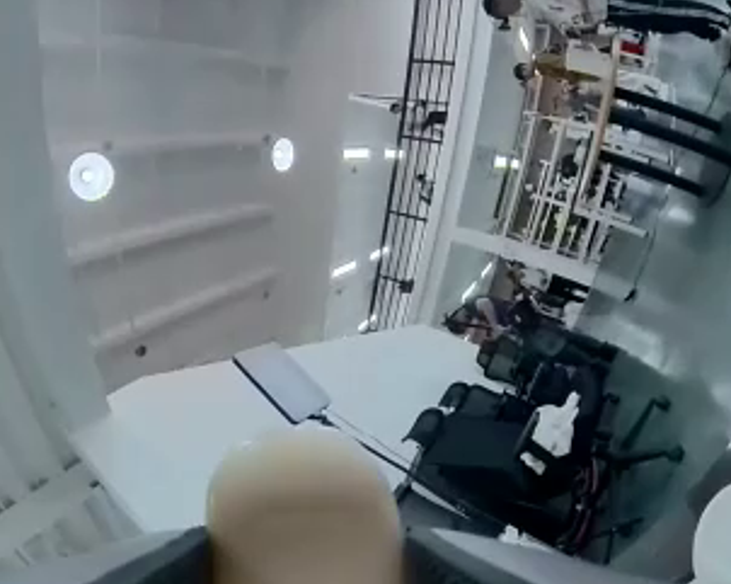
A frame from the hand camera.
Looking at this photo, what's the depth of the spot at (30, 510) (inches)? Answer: About 51.3 inches
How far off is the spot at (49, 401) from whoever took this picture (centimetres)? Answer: About 143.7 centimetres
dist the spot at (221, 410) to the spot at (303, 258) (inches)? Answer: About 171.5 inches
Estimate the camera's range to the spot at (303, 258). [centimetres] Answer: About 678.2 centimetres
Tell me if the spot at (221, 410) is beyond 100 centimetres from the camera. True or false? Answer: True
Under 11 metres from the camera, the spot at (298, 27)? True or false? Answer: True
